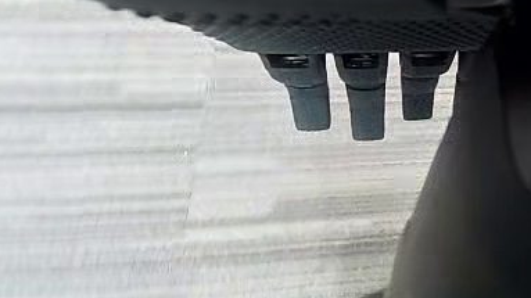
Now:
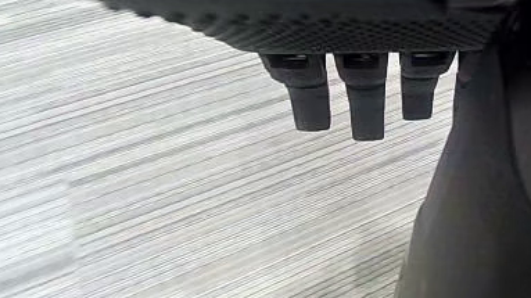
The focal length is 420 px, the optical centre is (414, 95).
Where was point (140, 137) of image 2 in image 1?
hidden
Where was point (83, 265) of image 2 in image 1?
[168, 91]
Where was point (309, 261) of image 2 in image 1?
[348, 159]
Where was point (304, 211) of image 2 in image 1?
hidden
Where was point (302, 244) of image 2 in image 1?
[347, 144]
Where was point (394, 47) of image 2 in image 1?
on the gripper
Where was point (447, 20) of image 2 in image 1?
on the gripper
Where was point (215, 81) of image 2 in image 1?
out of view
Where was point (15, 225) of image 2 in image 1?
[125, 40]
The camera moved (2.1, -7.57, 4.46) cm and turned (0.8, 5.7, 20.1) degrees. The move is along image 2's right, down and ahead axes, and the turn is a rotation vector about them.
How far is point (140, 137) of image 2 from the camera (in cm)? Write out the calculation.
Match in image 1: hidden, so can't triangulate
Depth by eye ~ 57.4 cm
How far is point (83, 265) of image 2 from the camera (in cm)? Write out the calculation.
Match in image 1: (168, 91)
Lens distortion: small
With the camera's turn undone = (168, 91) rotated by (-0.8, -5.7, -20.1) degrees = (125, 195)
Shift in y = 195 - 265 = -70 px
Pixels from centre = 195 - 95 = 100 px
Depth = (focal length * move down - pixels from centre * move ahead) / shift = (420 * (-7.57) - 100 * 4.46) / (-70) = (-3179.4 - 446) / (-70) = -3625.4 / (-70) = 51.8 cm
